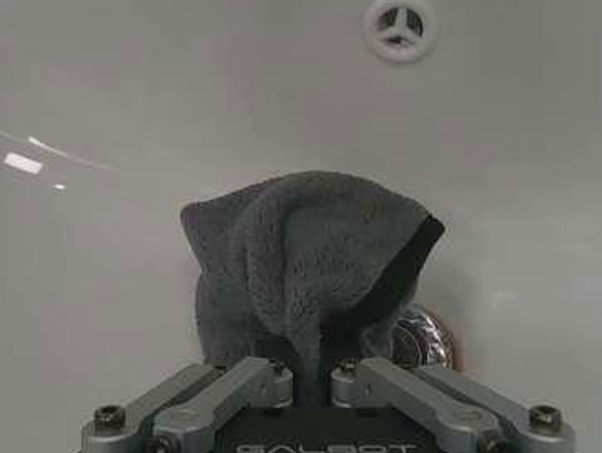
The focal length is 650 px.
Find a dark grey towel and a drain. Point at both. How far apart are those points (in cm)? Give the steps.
Dark grey towel: pixel (310, 258), depth ≈ 18.6 cm
Drain: pixel (399, 20), depth ≈ 25.0 cm
Difference across the image ≈ 9.4 cm
Depth difference = 25.0 − 18.6 = 6.4 cm
Straight-line distance = √(difference across the image² + depth difference²) = √(9.4² + 6.4²) = 11.4 cm
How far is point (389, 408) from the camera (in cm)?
13.9
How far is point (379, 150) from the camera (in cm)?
28.4
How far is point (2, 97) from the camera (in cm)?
31.2
